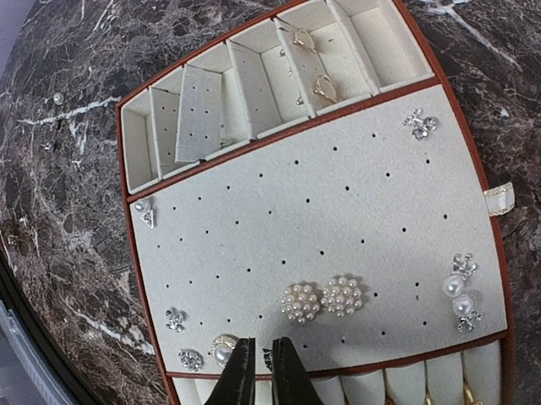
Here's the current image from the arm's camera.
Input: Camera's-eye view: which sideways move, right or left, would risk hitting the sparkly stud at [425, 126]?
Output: Right
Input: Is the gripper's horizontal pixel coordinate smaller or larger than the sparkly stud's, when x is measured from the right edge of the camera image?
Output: Larger
